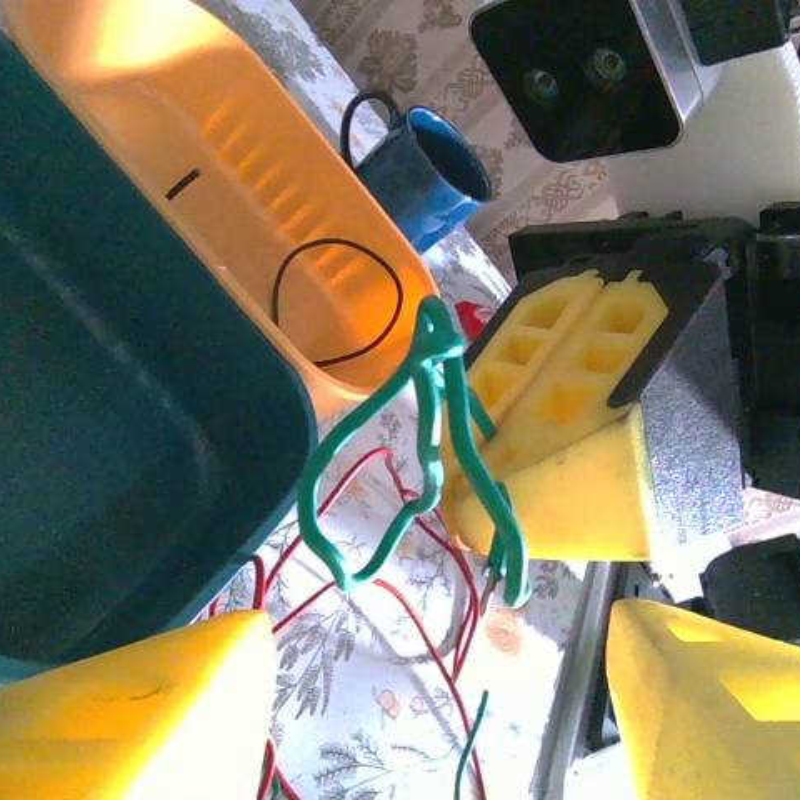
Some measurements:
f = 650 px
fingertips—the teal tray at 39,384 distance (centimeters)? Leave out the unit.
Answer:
23.5
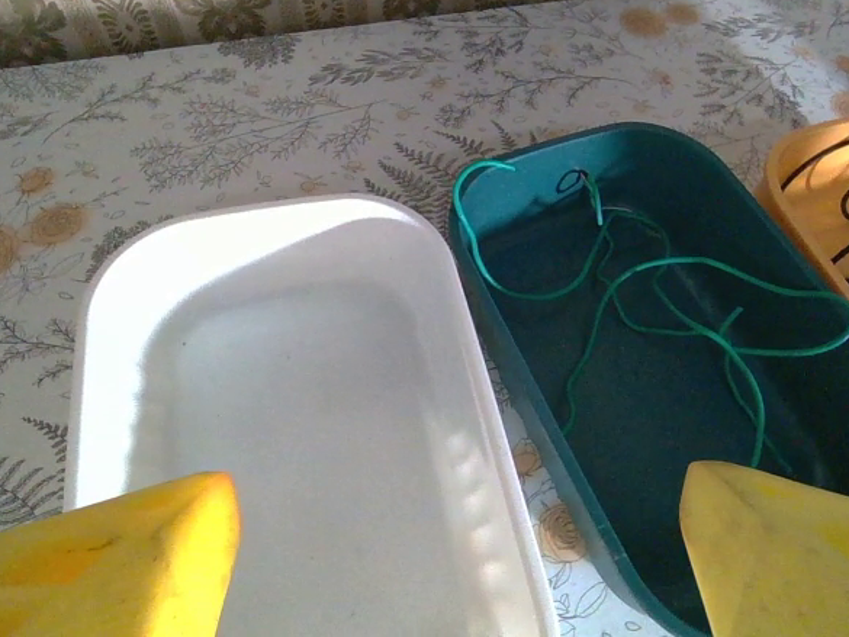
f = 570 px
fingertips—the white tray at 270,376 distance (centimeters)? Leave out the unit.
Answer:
22.2
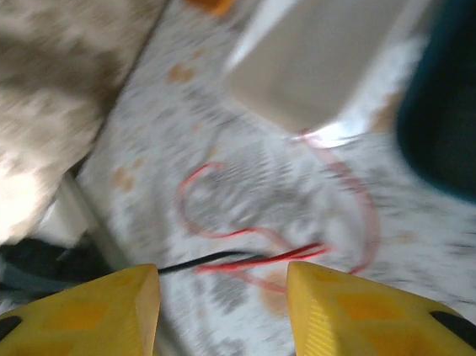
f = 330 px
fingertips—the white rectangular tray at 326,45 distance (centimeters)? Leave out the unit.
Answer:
32.8
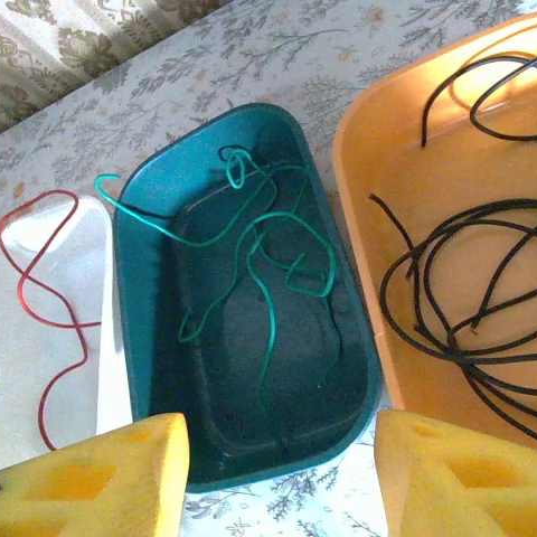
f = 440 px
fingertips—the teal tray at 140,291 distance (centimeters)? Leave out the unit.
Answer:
25.7
